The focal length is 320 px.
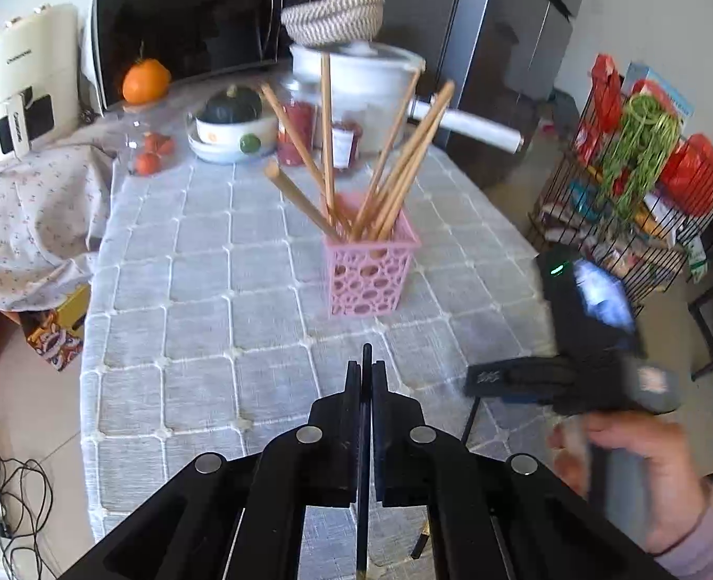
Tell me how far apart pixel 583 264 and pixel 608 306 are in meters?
0.033

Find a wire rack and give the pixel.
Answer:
(636, 201)

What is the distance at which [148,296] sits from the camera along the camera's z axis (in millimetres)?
301

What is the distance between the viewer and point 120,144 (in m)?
0.391

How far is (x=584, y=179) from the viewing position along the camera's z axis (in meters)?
0.494

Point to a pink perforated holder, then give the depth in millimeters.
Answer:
(369, 272), 273 millimeters

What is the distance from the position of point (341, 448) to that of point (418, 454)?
2.0 cm

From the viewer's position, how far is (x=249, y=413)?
0.245 metres

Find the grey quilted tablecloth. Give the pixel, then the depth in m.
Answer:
(201, 285), 0.321 m

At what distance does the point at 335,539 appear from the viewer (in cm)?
18.6

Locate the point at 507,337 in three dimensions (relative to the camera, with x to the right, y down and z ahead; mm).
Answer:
(165, 52, 324)

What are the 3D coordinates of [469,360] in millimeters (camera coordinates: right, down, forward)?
(112, 70, 301)

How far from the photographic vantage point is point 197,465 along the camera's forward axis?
66 millimetres

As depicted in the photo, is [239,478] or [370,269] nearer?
[239,478]

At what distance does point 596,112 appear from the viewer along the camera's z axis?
0.421 metres

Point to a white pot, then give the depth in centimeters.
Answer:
(364, 81), 41.0 centimeters

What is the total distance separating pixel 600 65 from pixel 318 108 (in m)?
0.542

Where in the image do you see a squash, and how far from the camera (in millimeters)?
[230, 106], 427 millimeters

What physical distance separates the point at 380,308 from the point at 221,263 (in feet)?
0.608

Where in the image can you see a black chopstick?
[364,474]

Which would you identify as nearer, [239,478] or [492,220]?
[239,478]

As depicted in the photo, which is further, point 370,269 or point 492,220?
point 492,220

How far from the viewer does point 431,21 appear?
508 mm
